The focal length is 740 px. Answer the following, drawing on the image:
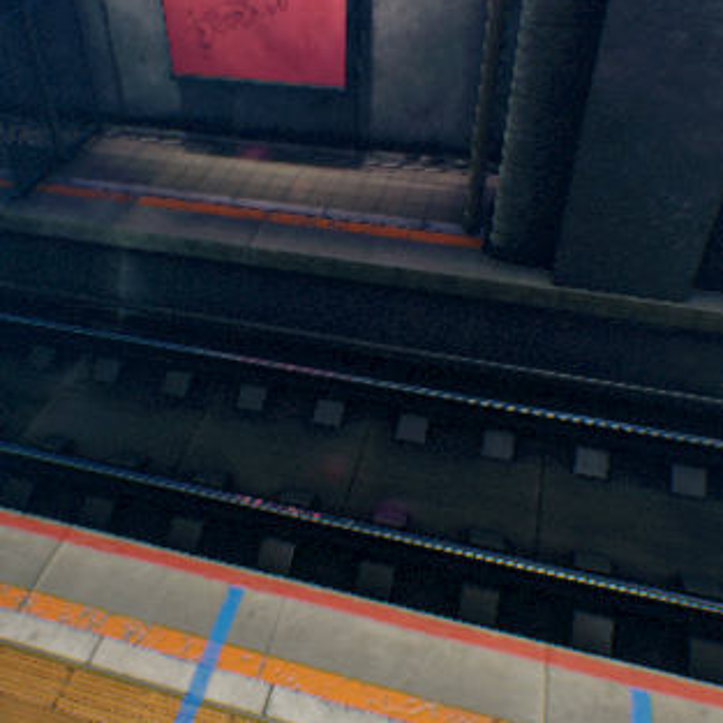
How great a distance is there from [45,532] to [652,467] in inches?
252

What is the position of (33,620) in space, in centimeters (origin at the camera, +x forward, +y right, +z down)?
(578, -258, 200)

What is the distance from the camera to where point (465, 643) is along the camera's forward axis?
5.77 metres

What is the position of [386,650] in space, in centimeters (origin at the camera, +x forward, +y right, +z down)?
(572, 16, 213)

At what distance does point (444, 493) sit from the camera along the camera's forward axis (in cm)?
830

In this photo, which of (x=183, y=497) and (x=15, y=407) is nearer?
(x=183, y=497)

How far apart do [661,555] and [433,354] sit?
3.41 m

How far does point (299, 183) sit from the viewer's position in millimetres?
10825

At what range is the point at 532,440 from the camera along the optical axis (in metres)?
8.88

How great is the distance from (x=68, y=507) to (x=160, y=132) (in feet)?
21.6

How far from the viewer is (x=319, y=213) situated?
402 inches

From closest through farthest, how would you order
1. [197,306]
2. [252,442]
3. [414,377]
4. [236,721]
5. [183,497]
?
[236,721] → [183,497] → [252,442] → [414,377] → [197,306]

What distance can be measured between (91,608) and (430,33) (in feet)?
27.1

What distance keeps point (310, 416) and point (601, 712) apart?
4.65m

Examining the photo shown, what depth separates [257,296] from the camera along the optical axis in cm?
1005

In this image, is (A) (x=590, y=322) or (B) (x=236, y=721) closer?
(B) (x=236, y=721)

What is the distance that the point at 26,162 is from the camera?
445 inches

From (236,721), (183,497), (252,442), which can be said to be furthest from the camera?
(252,442)

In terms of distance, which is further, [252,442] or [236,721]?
[252,442]

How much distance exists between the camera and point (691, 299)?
8.88 m

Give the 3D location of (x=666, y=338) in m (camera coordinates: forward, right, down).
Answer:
(9.15, 3.62, -0.32)

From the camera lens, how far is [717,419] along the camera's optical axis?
932 centimetres

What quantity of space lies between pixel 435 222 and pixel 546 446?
3.32 m
